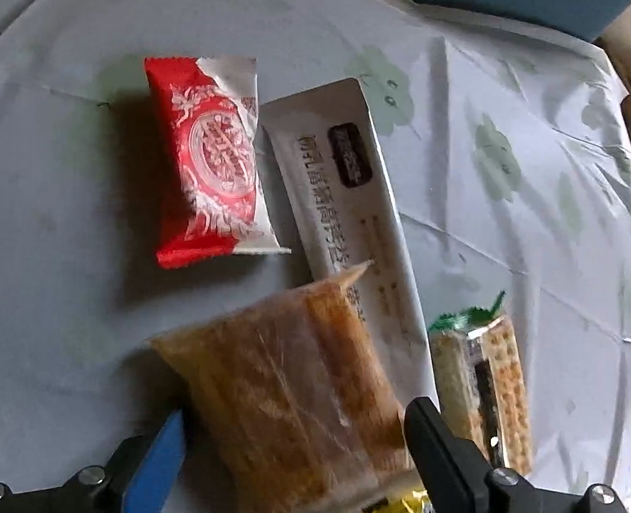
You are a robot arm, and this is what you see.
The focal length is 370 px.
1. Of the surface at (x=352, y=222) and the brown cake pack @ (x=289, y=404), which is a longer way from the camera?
surface at (x=352, y=222)
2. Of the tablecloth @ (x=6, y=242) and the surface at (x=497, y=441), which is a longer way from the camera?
surface at (x=497, y=441)
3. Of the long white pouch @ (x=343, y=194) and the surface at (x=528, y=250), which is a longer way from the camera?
surface at (x=528, y=250)
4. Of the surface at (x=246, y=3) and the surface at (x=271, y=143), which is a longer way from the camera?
surface at (x=246, y=3)
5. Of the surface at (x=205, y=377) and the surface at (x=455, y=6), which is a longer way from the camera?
surface at (x=455, y=6)
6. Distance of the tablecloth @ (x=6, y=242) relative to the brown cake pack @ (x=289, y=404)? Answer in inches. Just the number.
4.4
